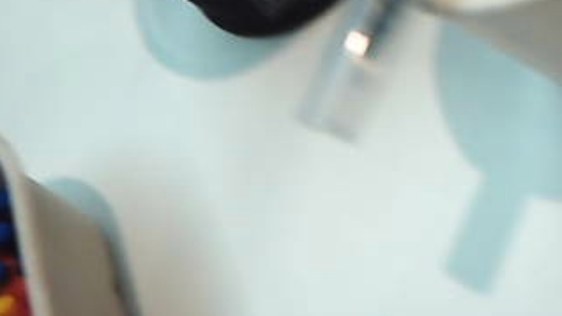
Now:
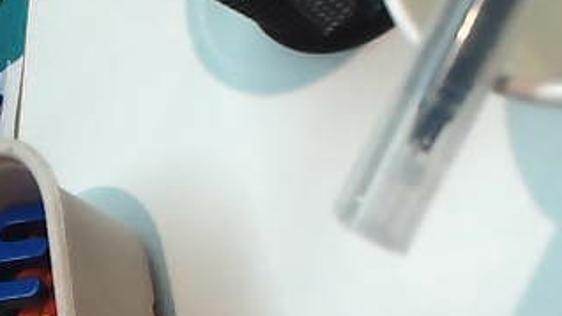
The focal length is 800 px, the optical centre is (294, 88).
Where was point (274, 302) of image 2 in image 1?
[229, 268]
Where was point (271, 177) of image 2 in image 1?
[221, 153]
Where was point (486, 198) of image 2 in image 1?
[420, 155]
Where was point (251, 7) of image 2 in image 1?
out of view
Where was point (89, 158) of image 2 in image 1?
[41, 150]
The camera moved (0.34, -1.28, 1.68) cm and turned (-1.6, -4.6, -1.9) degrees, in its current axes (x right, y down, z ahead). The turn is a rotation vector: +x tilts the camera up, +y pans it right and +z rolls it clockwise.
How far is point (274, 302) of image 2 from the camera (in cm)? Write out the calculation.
In image 1: (229, 268)
Lens distortion: small
Corrected for the turn = (229, 268) rotated by (1.6, 4.6, 1.9) degrees = (288, 243)
Parallax in y = 243 − 302 = -59 px
Pixels from centre = 243 − 88 = 155 px
Depth = (focal length × move down − pixels from centre × move ahead) / parallax = (800 × (-1.28) − 155 × 1.68) / (-59) = (-1024 − 260.4) / (-59) = -1284.4 / (-59) = 21.8 cm
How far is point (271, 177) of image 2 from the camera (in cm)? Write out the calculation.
In image 1: (221, 153)
Lens distortion: small
Corrected for the turn = (221, 153) rotated by (1.6, 4.6, 1.9) degrees = (284, 129)
Parallax in y = 129 − 177 = -48 px
Pixels from centre = 129 − 88 = 41 px
Depth = (focal length × move down − pixels from centre × move ahead) / parallax = (800 × (-1.28) − 41 × 1.68) / (-48) = (-1024 − 68.88) / (-48) = -1092.88 / (-48) = 22.8 cm
